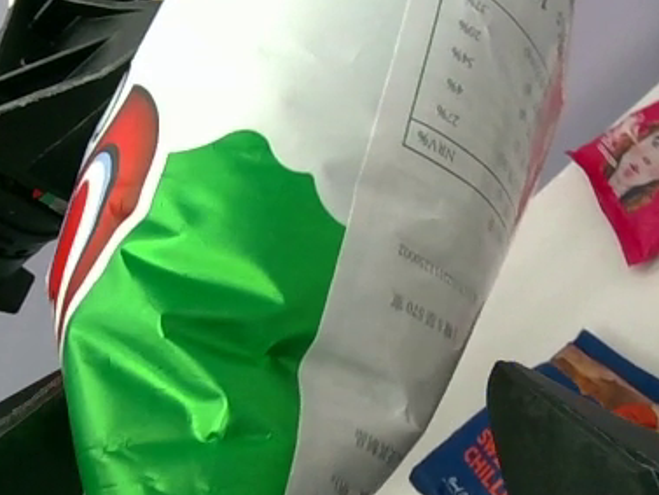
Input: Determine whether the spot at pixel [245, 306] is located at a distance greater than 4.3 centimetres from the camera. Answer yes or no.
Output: yes
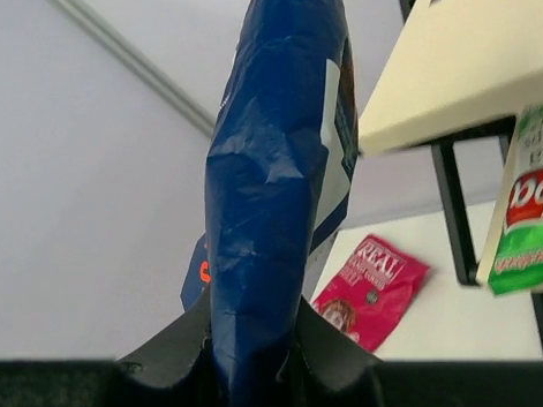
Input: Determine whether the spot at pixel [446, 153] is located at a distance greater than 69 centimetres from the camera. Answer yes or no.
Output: no
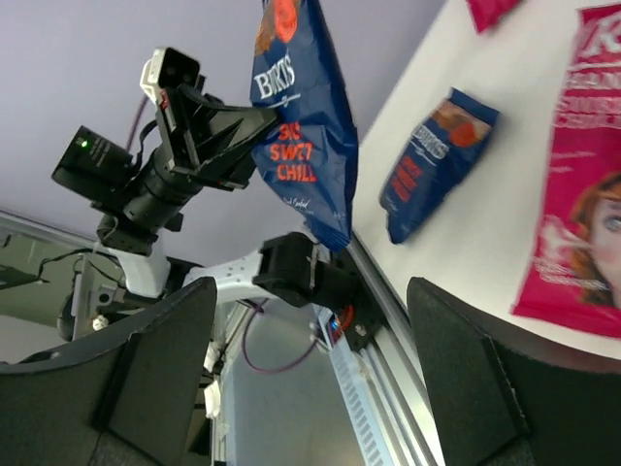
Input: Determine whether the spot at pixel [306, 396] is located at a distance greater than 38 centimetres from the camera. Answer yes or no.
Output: yes
